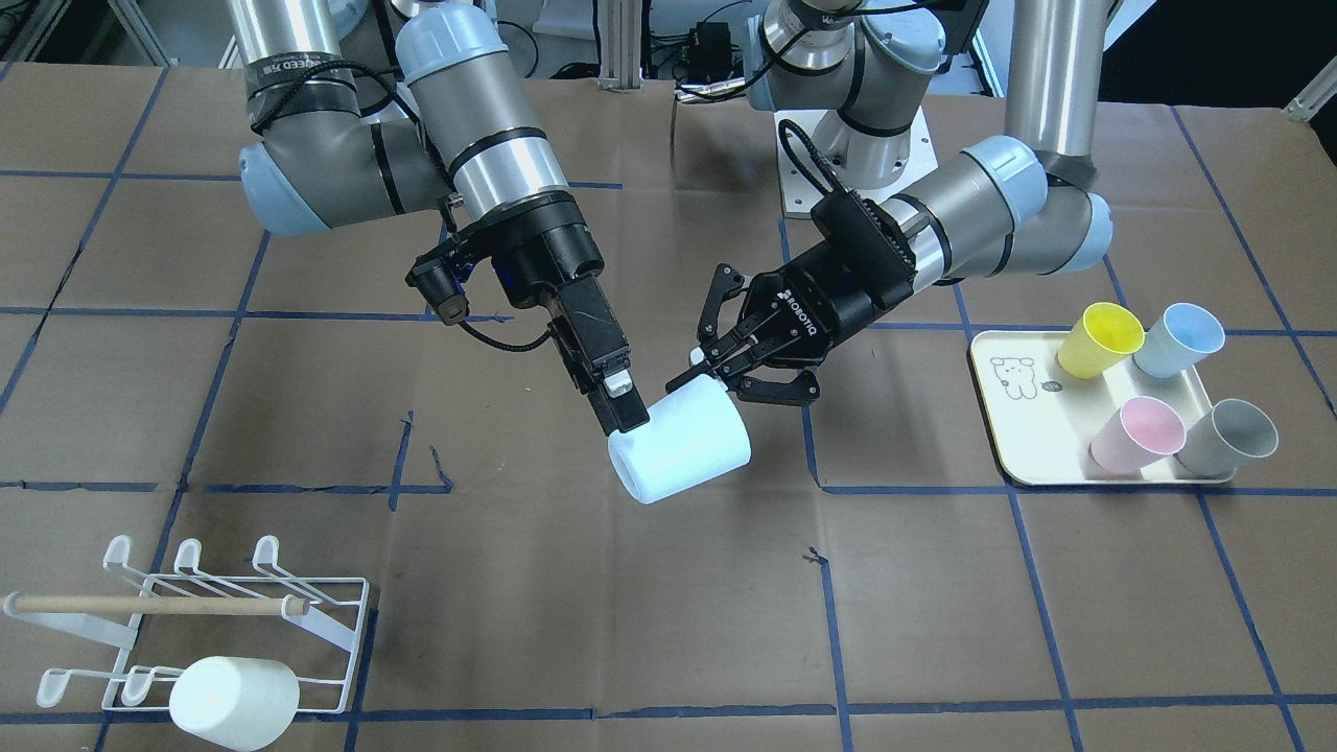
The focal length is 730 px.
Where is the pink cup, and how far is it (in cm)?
(1146, 430), 88.0 cm
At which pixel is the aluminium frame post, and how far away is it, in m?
(620, 21), 1.093 m
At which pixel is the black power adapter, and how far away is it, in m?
(713, 54), 2.218 m
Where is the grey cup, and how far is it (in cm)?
(1233, 435), 88.2 cm
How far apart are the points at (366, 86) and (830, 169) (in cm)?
66.4
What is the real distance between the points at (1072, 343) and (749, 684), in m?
0.589
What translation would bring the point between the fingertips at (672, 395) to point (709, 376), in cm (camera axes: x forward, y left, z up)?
-1.4, -2.7, 1.4
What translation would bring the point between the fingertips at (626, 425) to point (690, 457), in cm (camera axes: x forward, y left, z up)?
-1.6, -4.7, -2.2
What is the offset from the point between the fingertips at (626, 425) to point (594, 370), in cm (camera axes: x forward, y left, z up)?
-5.7, 1.7, 4.0
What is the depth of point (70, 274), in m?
0.961
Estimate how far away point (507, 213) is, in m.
0.499
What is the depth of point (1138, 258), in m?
1.078
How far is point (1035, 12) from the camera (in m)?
0.623
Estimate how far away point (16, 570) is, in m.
0.772
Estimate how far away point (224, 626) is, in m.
0.759
